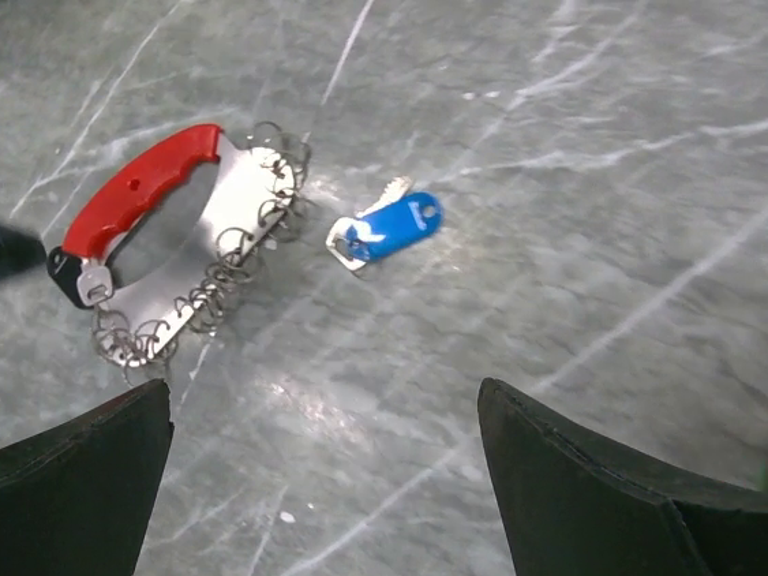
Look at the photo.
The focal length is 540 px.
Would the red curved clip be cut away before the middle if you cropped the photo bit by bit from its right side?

no

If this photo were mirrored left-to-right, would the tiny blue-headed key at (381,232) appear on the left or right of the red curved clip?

left

